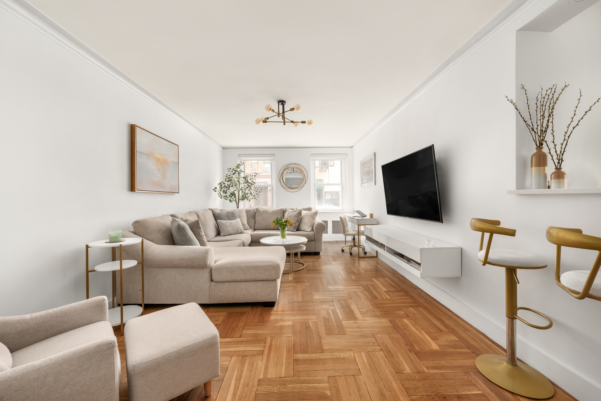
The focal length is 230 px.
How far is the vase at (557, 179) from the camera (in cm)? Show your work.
Endpoints: (558, 167), (558, 188)
True size ≈ 13.8 cm
Size in pixels = 188 − 167 = 21 px
Distance from the camera = focal length × true size / size in pixels = 230 × 13.8 / 21 = 151.1 cm
